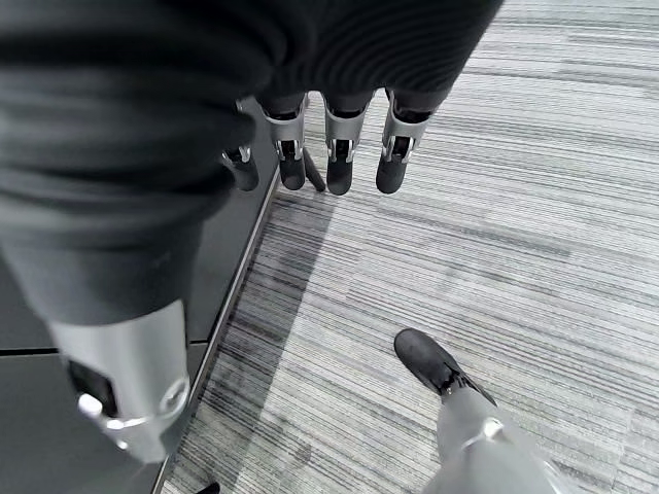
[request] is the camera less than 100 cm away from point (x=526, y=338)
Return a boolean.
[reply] True
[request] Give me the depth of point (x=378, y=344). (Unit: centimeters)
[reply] 61.5
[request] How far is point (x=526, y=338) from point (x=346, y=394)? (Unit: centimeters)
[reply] 32.4
